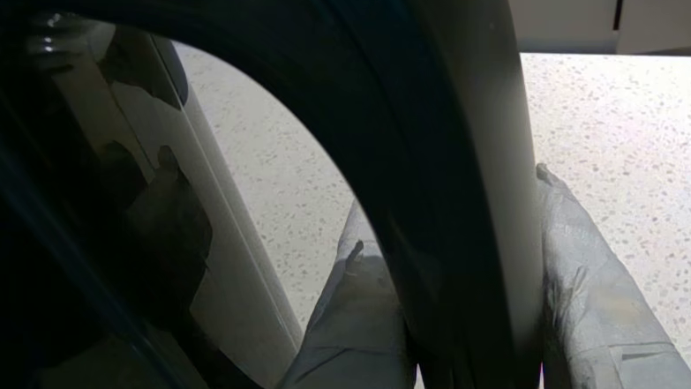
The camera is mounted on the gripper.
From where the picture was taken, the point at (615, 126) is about 35.9cm away.
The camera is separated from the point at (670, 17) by 128.8cm.
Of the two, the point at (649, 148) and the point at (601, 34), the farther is the point at (601, 34).
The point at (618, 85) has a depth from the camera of 38.7cm.
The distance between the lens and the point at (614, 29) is 135.1cm.
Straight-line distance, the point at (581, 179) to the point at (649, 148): 5.1cm.
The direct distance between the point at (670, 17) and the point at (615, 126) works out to 116.9cm.
